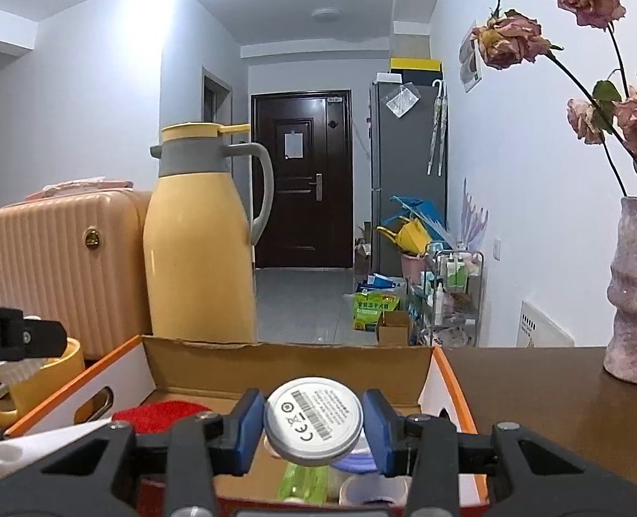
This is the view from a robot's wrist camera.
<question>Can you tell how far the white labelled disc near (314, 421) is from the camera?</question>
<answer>132 mm</answer>
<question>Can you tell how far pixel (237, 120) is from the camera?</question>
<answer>4268 mm</answer>
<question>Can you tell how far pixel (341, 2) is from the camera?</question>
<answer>3252 mm</answer>
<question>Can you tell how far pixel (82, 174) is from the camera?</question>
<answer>2697 mm</answer>
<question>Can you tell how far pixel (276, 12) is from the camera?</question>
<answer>3451 mm</answer>
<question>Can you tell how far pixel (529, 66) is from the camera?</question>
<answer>1249 mm</answer>
